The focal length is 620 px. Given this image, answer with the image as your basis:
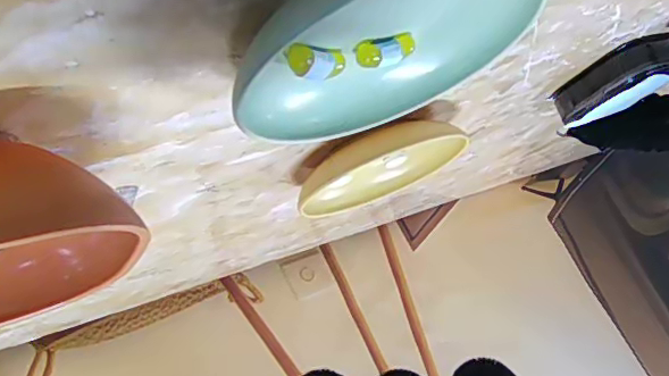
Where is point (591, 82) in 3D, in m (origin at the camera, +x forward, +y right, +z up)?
(0.373, 0.160, 0.067)

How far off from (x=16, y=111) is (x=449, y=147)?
0.222 meters

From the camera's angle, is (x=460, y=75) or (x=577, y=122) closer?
(x=460, y=75)

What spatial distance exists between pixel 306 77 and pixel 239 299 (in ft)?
1.349

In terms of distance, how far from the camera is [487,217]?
2.331ft

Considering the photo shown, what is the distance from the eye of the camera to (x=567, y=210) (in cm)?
77.4

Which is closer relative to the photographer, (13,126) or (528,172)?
(13,126)

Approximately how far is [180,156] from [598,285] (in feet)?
2.036

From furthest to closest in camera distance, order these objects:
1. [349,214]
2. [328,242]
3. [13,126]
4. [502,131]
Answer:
[328,242] > [349,214] > [502,131] > [13,126]

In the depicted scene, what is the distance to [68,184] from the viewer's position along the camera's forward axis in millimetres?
176

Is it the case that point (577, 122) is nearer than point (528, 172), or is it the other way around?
point (577, 122)

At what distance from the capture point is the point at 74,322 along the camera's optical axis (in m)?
0.495

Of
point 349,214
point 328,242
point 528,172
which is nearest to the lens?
point 349,214

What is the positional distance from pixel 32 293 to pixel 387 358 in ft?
1.356

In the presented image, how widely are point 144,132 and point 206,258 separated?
0.252m

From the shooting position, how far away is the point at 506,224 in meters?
0.716

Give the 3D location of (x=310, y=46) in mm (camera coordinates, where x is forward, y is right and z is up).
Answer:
(197, -6, 42)

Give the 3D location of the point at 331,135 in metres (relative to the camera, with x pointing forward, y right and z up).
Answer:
(0.232, 0.000, 0.018)

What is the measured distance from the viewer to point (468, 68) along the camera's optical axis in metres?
0.228

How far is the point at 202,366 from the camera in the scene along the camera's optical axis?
21.33 inches

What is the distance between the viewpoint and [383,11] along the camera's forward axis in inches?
7.64

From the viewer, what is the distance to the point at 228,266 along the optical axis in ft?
1.758

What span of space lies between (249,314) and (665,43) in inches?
16.10
